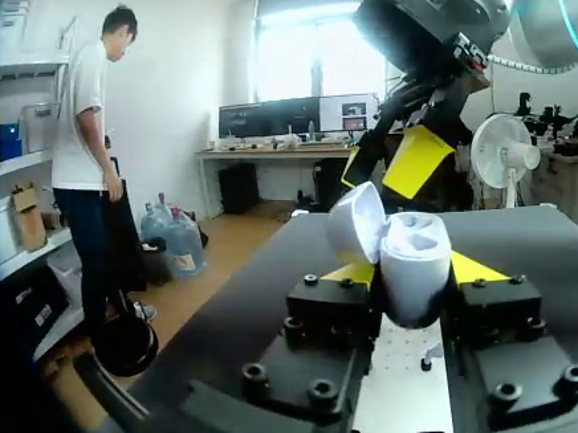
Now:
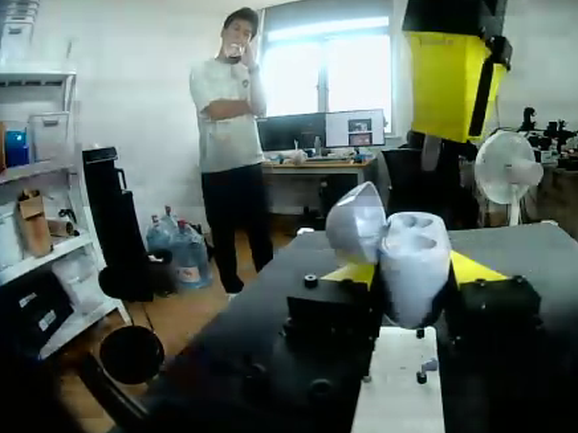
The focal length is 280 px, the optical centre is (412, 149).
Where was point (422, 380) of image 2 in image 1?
[427, 368]
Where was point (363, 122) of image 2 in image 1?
[357, 106]
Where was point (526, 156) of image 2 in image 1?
[523, 140]
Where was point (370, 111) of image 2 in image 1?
[364, 95]
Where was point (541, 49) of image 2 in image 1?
hidden
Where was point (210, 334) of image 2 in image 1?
[206, 328]
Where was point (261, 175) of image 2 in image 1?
[255, 160]
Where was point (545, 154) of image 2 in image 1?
[541, 139]
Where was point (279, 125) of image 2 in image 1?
[272, 109]
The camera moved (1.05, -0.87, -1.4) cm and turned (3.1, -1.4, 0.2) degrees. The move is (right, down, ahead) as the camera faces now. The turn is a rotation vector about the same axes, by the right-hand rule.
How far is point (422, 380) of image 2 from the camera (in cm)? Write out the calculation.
In image 1: (427, 368)
Lens distortion: too large to triangulate
Estimated depth ≈ 21.9 cm
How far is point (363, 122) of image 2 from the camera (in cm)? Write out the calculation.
In image 1: (357, 106)
Lens distortion: small
Without the rotation = (357, 106) rotated by (-3.1, 1.4, -0.2) degrees = (364, 122)
Parallax in x = 364 − 363 = 1 px, too small to triangulate
Estimated depth ≈ 260.0 cm
